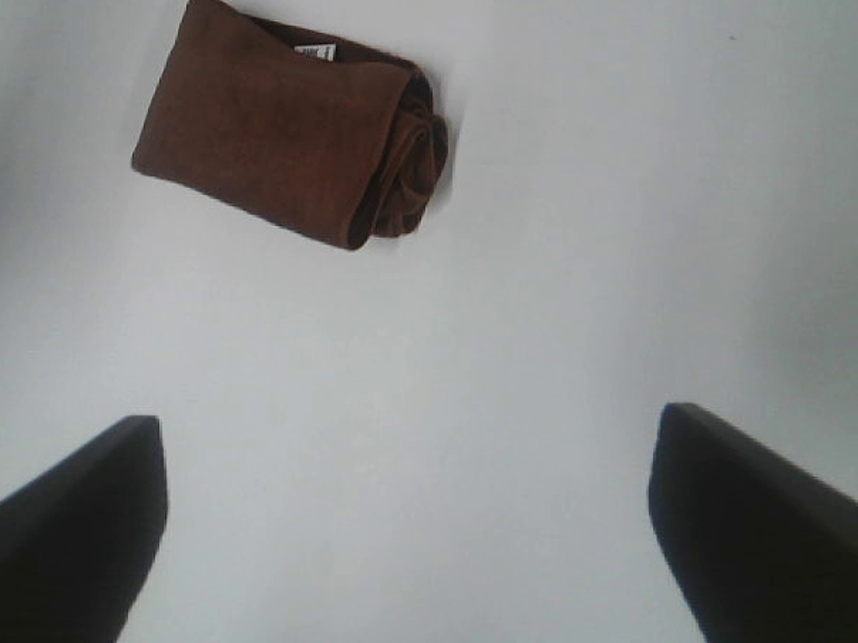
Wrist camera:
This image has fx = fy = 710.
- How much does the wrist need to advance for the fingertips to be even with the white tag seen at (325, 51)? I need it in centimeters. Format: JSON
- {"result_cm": 33.7}
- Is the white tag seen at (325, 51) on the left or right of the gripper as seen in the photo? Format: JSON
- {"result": "left"}
